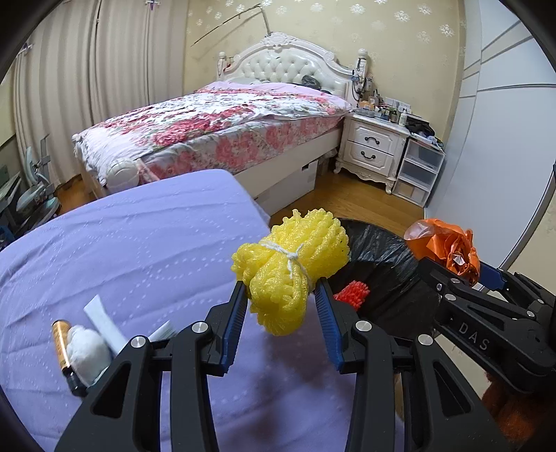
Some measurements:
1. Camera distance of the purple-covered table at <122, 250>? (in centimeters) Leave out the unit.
19.5
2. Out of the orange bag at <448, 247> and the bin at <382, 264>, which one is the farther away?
bin
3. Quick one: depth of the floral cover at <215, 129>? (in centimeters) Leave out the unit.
64.2
